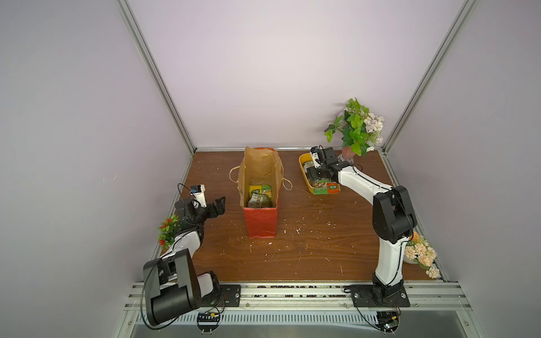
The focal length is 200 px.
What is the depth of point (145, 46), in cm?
81.4
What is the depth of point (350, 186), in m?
0.66
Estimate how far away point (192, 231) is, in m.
0.64
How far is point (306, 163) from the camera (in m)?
1.14
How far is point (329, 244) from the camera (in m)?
0.88
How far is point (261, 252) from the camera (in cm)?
85.4
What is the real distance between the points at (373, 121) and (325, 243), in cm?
58.2
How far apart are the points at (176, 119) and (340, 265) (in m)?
1.04
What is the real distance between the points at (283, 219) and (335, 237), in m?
0.24
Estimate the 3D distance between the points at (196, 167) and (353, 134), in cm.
85.3
